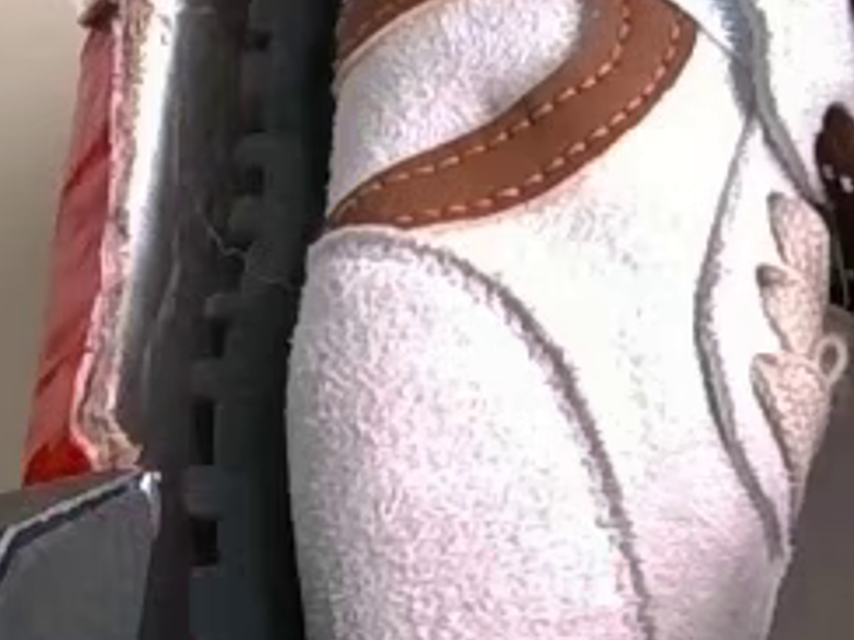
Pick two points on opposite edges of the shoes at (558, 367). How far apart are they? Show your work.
Actual span: about 4.9 cm
Opposite edges: (295, 330), (832, 406)
Apparent span = sqrt((832 - 295)^2 + (406 - 330)^2) = 542 px
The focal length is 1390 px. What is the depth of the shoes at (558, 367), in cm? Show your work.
Distance from the camera = focal length * actual span / apparent span = 1390 * 4.9 / 542 = 12.6 cm
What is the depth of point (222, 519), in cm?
11.1
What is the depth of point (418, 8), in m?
0.14
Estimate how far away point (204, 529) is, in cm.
11.1
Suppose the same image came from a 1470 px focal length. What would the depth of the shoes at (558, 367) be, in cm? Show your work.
Distance from the camera = focal length * actual span / apparent span = 1470 * 4.9 / 542 = 13.3 cm
